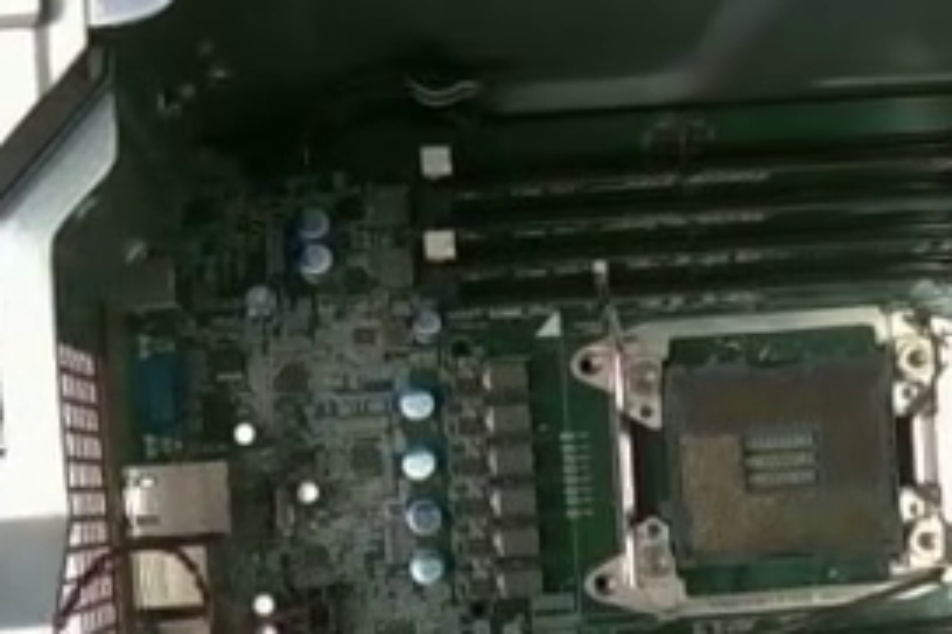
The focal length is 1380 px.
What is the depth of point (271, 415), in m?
0.350
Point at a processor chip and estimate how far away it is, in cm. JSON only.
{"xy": [785, 450], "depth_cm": 35.2}
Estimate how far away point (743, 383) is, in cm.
35.2
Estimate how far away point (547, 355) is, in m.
0.351
